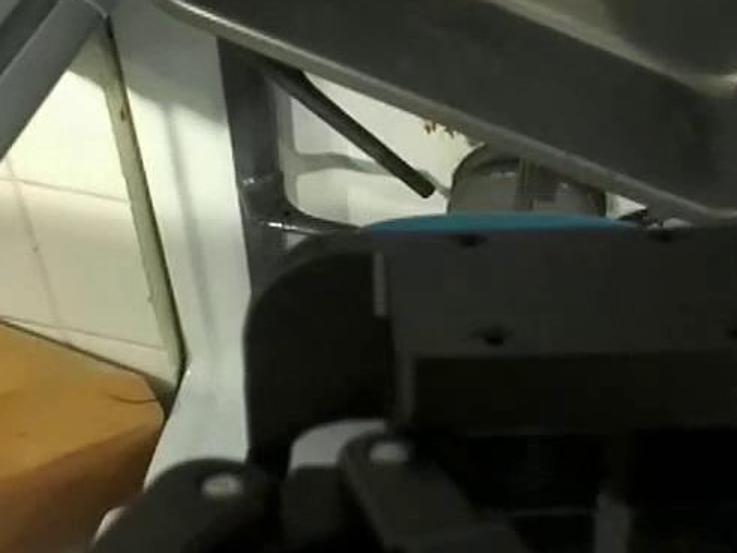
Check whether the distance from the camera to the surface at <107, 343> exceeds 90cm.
nope
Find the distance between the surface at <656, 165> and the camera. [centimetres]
approx. 35.5cm
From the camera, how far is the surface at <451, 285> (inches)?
approx. 5.5in
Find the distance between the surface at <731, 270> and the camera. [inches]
approx. 5.6in
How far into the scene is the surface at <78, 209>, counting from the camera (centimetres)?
approx. 53.4cm
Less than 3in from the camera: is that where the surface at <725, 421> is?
nope
